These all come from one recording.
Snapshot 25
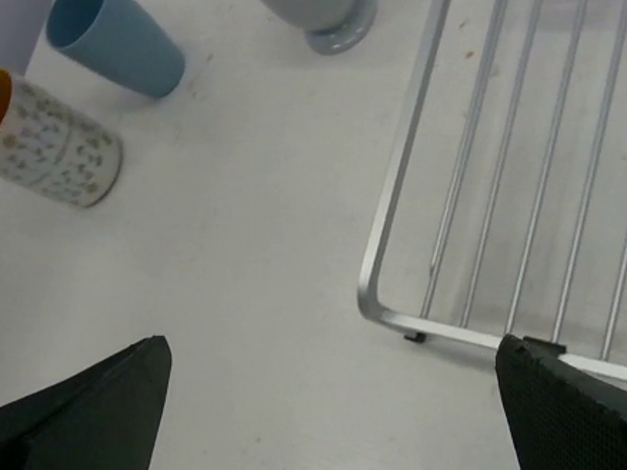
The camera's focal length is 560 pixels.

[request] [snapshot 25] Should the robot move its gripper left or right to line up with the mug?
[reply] left
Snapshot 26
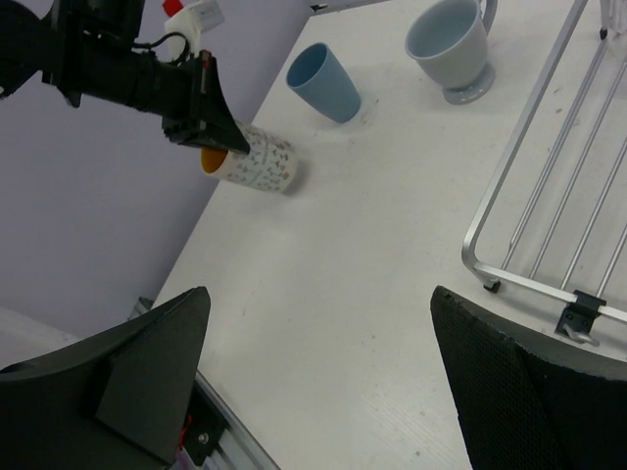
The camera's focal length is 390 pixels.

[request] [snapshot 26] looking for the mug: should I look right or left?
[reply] right
